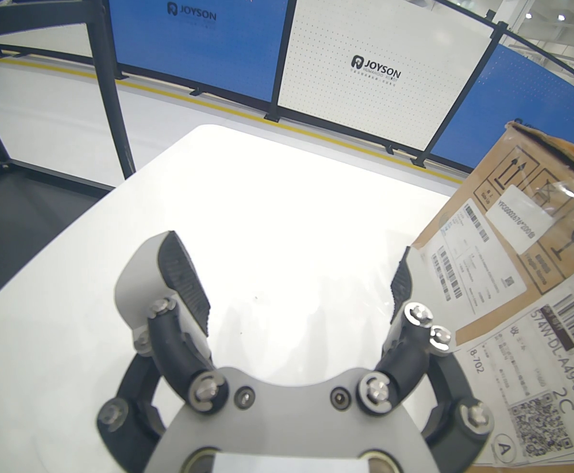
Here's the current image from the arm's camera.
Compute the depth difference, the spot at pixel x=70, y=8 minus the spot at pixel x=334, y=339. The spot at pixel x=70, y=8 is more remote from the camera than the spot at pixel x=334, y=339 by 0.07 metres.
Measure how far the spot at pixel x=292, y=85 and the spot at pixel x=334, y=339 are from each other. Taking depth into account, the spot at pixel x=292, y=85 and the spot at pixel x=334, y=339 are 2.22 metres apart.
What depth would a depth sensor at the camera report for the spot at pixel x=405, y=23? The camera depth at the spot at pixel x=405, y=23 is 1.51 metres.
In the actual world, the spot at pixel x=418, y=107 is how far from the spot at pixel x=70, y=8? The straight-line distance between the spot at pixel x=418, y=107 and the spot at pixel x=70, y=8 is 2.28 metres.
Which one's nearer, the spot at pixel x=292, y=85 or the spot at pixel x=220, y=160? From the camera's viewpoint, the closer of the spot at pixel x=292, y=85 and the spot at pixel x=220, y=160 is the spot at pixel x=220, y=160.
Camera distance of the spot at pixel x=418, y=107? The camera depth at the spot at pixel x=418, y=107 is 1.87 metres.
